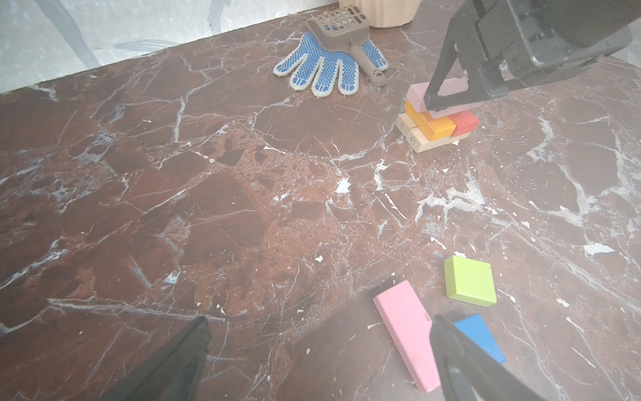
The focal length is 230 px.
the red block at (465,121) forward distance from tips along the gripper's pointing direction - 19.8 cm.
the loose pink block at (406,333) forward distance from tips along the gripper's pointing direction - 4.1 cm.
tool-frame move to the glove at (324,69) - 1.2 cm to the right, 9.9 cm up, 32.5 cm forward.
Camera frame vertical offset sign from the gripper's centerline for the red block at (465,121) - Up.
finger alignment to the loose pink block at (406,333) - 6.3 cm to the right, 6.3 cm down.
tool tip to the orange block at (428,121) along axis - 19.8 cm.
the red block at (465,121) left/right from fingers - 16.7 cm to the right.
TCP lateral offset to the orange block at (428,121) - 12.5 cm to the right.
